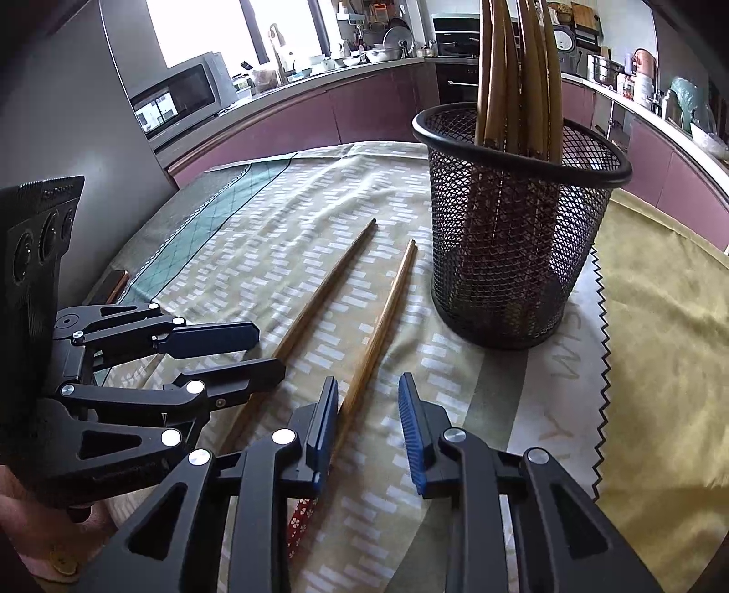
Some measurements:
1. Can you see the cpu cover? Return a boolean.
false
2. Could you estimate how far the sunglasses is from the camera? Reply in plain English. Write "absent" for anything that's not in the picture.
absent
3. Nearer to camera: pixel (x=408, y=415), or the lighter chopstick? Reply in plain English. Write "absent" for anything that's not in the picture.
Out of pixel (x=408, y=415) and the lighter chopstick, closest to the camera is pixel (x=408, y=415).
